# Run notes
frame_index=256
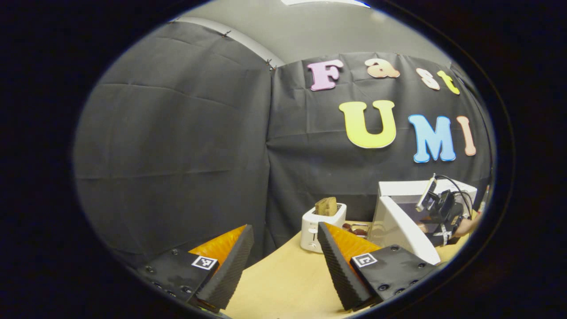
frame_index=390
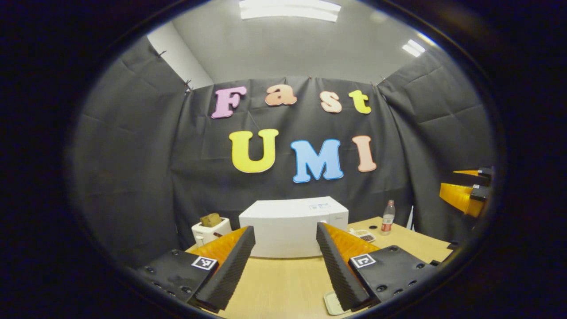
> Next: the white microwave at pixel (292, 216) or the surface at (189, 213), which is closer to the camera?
white microwave at pixel (292, 216)
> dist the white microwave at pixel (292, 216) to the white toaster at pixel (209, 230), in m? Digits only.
0.406
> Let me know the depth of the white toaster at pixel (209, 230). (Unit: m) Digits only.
0.525
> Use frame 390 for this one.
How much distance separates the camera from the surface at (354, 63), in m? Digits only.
1.733
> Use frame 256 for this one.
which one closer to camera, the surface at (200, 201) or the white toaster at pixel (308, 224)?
white toaster at pixel (308, 224)
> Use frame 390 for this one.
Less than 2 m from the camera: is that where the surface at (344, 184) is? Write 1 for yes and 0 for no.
1
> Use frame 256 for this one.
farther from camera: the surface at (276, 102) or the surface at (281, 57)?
surface at (281, 57)
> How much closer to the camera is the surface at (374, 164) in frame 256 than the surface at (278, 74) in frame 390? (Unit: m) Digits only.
1.685
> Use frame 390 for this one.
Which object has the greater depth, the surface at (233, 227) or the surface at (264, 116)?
surface at (264, 116)
